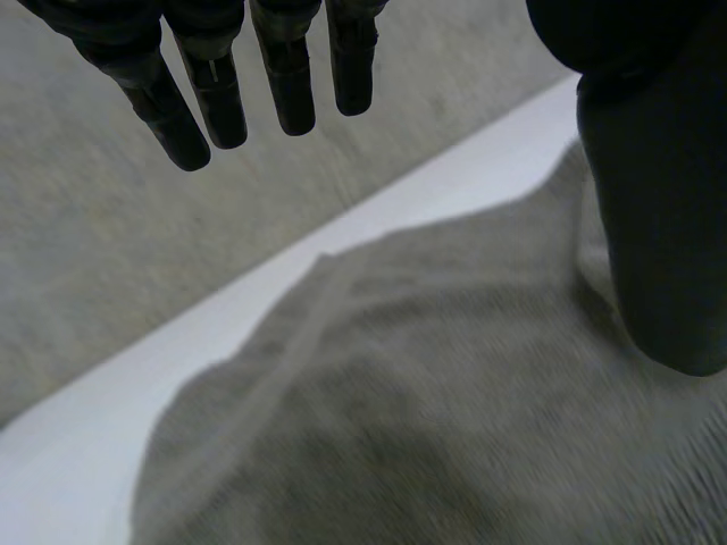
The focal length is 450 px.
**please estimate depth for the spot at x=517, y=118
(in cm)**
Somewhere near 73.8 cm.

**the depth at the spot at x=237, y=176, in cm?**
It's about 61.5 cm away.

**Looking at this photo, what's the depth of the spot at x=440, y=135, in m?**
Its depth is about 0.742 m.

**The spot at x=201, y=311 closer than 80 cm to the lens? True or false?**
True.

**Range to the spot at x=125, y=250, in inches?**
I'd say 22.6 in.

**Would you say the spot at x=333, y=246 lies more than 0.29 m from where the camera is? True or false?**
True.

